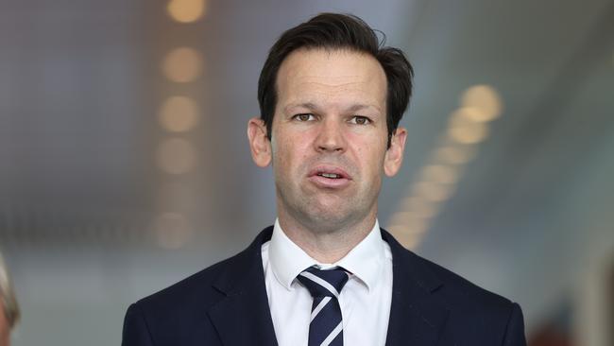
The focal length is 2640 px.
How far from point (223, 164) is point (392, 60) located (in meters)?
11.1

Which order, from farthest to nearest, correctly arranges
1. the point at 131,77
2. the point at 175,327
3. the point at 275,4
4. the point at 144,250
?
the point at 144,250
the point at 131,77
the point at 275,4
the point at 175,327

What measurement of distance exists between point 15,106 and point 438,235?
4.86 metres

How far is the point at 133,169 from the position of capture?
56.1 feet

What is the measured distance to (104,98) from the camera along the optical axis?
1523 centimetres

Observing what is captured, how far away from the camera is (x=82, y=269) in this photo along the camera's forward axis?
831 inches

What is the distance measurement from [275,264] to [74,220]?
13.4 metres

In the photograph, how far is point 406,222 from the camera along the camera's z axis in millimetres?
19187

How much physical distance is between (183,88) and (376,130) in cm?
953

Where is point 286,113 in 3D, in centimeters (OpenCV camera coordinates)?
(-4, -13, 564)

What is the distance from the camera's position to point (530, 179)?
55.9 feet

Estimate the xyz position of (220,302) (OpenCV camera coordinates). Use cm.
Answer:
(-18, 27, 554)

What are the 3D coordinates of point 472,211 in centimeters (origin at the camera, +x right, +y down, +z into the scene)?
(116, 27, 1847)

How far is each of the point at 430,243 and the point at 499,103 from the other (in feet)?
15.3

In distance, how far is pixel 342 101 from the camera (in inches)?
219

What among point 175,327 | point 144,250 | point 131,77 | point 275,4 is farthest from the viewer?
point 144,250

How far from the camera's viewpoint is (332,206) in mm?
5434

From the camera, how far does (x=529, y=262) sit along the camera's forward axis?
1858 centimetres

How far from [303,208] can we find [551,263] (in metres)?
13.1

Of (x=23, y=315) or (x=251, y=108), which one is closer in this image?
(x=251, y=108)

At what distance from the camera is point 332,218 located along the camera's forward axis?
546 centimetres

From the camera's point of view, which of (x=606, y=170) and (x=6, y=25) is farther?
(x=606, y=170)
